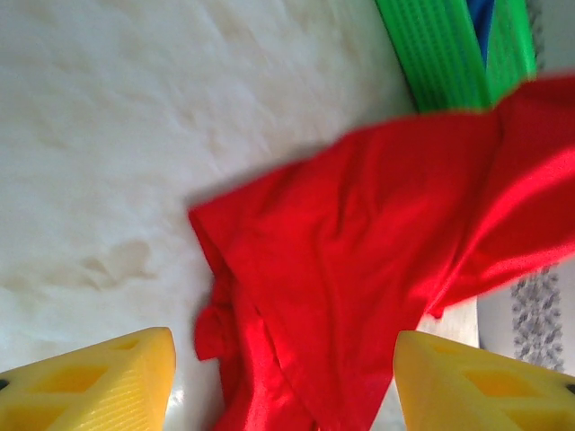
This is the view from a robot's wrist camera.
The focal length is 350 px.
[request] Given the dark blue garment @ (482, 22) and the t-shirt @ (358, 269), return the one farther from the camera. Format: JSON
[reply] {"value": "dark blue garment"}
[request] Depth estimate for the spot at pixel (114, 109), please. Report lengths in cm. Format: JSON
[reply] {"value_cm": 21.3}
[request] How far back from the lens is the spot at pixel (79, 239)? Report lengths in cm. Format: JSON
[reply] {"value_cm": 19.7}
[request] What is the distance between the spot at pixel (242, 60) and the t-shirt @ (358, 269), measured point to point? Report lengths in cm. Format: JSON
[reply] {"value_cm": 19.7}
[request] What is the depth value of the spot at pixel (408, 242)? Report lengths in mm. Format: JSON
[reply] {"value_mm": 288}
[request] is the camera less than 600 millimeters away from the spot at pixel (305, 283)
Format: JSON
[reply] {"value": true}
